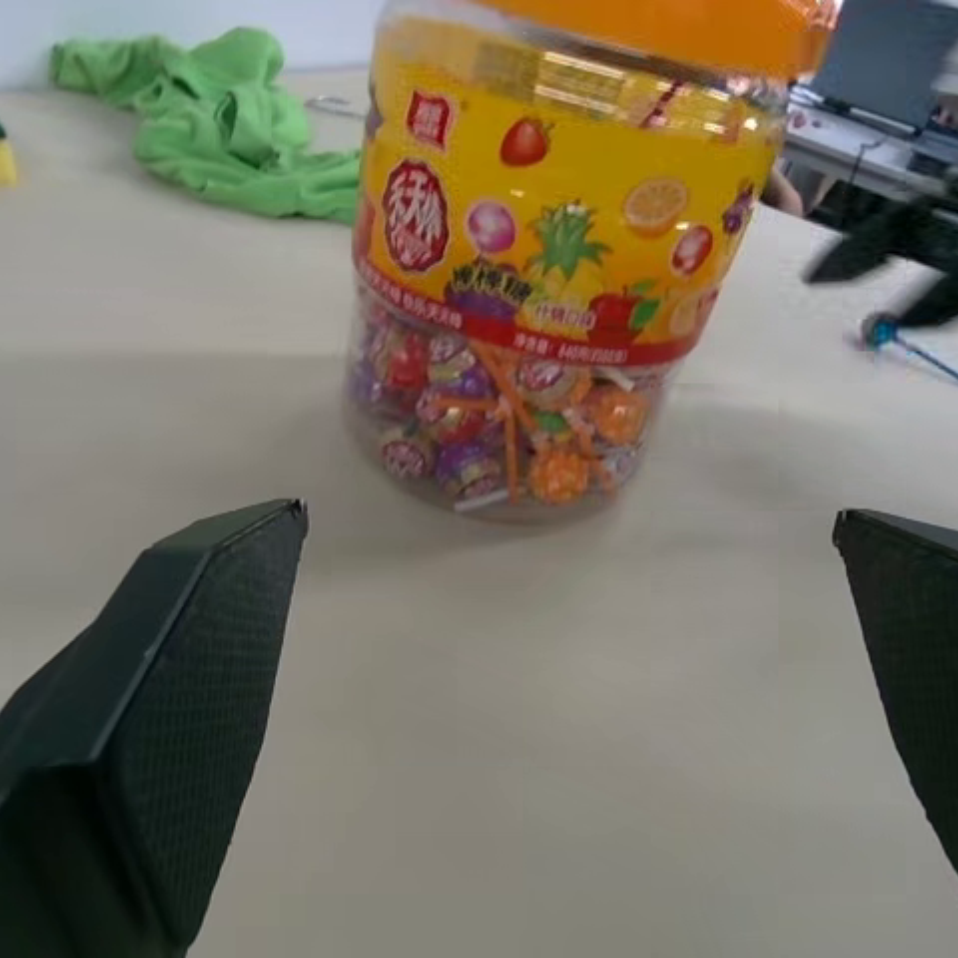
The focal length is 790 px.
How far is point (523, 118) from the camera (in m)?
0.21
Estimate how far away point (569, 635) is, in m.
0.26
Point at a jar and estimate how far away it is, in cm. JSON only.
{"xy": [569, 154], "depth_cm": 21.4}
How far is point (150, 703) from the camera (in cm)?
6.2
